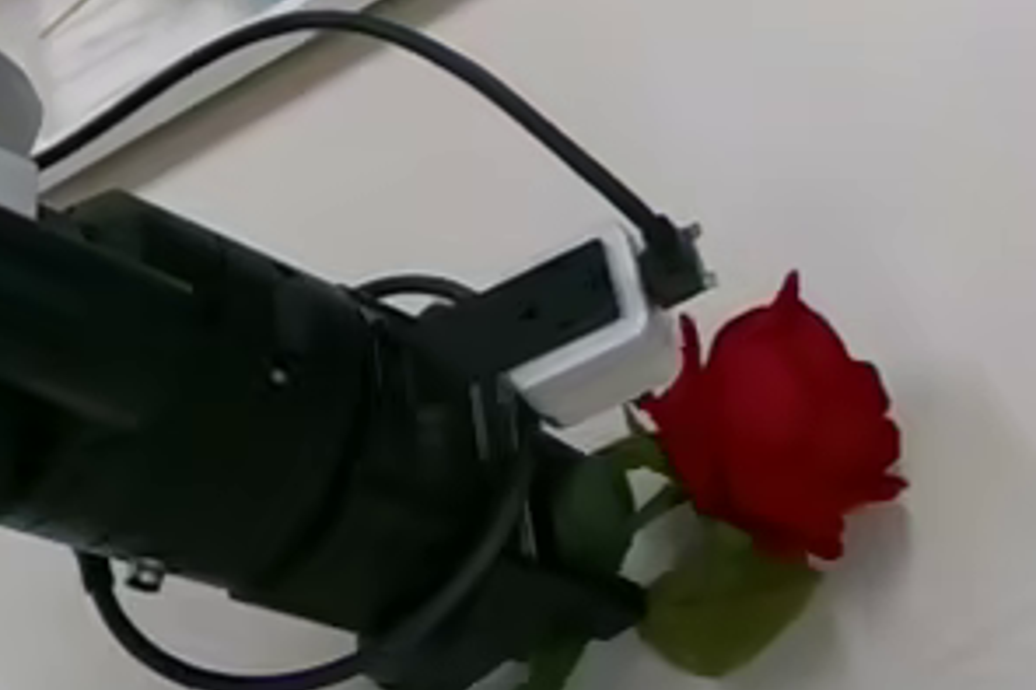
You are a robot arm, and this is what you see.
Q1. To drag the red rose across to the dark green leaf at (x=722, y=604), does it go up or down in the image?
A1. Down.

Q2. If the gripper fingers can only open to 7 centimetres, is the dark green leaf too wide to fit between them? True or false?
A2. False.

